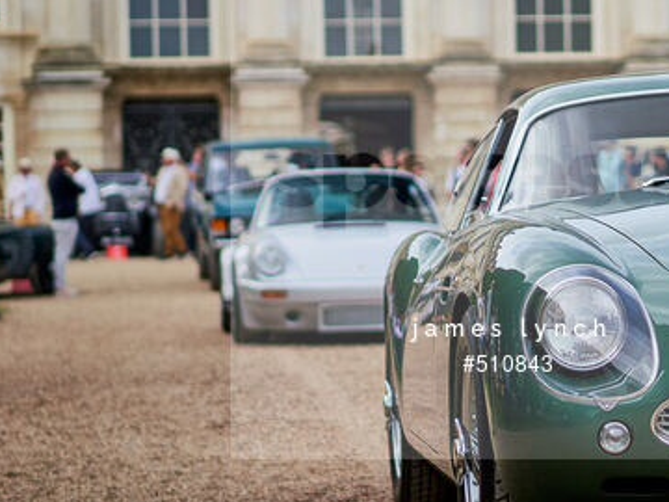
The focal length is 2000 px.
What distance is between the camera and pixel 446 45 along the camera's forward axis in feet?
130

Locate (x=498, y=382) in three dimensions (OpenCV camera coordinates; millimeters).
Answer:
(411, 328, 5002)

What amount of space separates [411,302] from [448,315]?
2.73 feet

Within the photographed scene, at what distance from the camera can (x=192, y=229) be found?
28.7 meters

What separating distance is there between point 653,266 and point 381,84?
35514mm

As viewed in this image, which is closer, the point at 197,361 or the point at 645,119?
the point at 645,119

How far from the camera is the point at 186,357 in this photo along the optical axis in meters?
14.0

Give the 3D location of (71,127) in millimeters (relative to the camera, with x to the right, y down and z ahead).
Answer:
(-5109, -2418, 39596)

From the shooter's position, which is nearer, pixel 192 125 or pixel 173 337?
pixel 173 337

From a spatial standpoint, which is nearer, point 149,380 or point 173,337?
point 149,380

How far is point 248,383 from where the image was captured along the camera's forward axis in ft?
39.3

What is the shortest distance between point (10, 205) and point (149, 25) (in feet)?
52.4

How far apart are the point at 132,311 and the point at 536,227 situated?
1394 centimetres

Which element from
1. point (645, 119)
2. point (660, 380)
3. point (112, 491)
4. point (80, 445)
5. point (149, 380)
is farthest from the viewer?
point (149, 380)

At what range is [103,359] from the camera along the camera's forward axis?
14.0 m

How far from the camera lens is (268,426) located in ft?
32.2

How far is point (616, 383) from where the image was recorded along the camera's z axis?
15.9ft

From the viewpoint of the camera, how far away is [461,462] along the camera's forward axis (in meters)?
5.46

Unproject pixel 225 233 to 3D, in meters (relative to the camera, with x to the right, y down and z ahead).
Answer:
(-1.14, -0.19, 21.39)

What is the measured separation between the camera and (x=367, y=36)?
40.5 m

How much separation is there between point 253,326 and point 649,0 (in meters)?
26.3

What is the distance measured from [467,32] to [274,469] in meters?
32.0

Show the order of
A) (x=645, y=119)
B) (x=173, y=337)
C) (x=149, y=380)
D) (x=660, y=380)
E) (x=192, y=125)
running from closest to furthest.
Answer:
(x=660, y=380)
(x=645, y=119)
(x=149, y=380)
(x=173, y=337)
(x=192, y=125)
